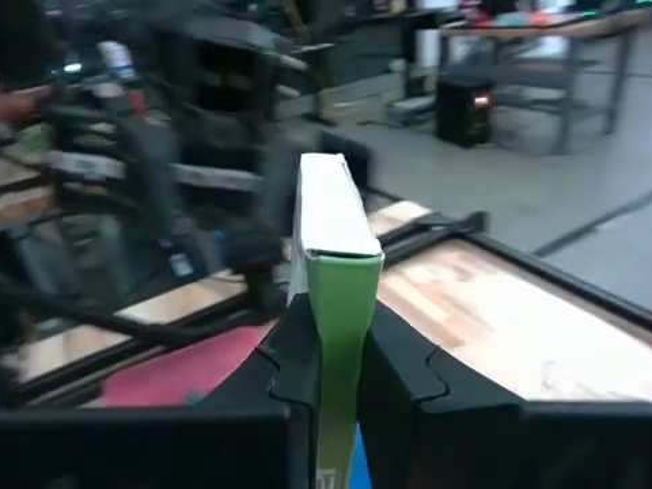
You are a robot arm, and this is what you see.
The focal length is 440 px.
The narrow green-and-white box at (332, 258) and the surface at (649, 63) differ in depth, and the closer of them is the narrow green-and-white box at (332, 258).
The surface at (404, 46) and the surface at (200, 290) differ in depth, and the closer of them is the surface at (200, 290).
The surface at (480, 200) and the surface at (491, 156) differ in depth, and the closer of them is the surface at (480, 200).
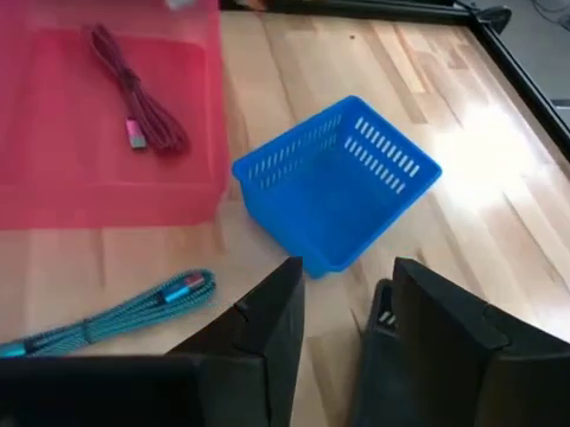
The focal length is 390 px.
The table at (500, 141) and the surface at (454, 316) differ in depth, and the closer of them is the surface at (454, 316).
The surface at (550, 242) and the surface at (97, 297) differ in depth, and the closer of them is the surface at (97, 297).
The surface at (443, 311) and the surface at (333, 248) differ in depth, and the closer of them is the surface at (443, 311).
